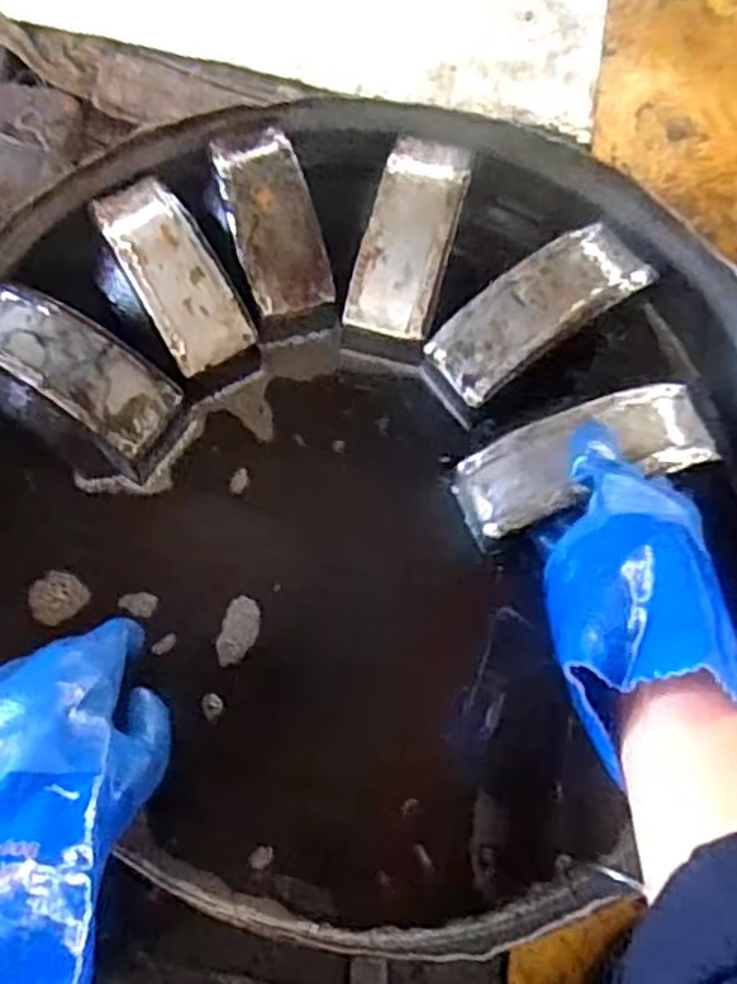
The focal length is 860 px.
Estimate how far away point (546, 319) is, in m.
0.567
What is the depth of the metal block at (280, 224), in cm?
61.2
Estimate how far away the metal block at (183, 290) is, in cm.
59.9
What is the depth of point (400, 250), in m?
0.590
